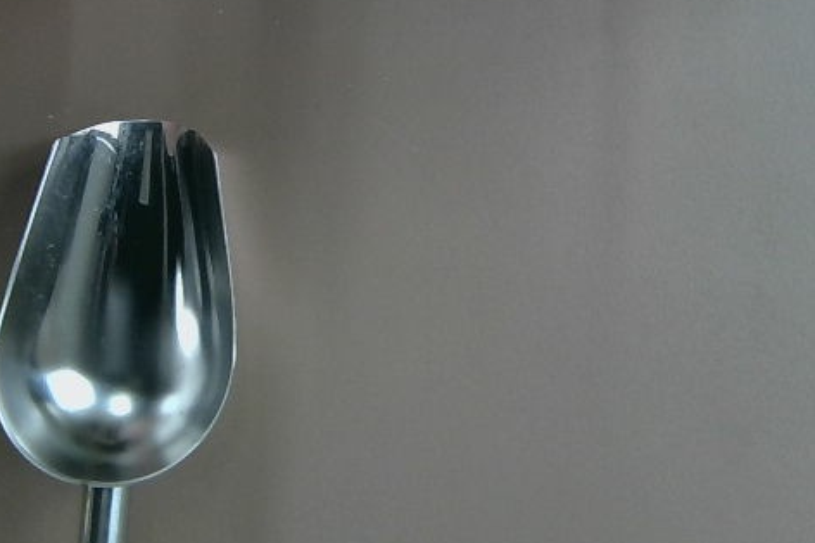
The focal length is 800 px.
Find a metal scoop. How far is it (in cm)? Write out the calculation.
Pixel: (114, 339)
Edge pixels: (0, 317), (228, 381)
Apparent span = √((228 − 0)² + (381 − 317)²) = 237 px
True span ≈ 9.5 cm
Distance = focal length × true span ÷ apparent span = 800 × 9.5 ÷ 237 = 32.1 cm
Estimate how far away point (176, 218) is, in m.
0.341
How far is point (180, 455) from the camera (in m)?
0.313
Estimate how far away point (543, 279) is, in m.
0.351
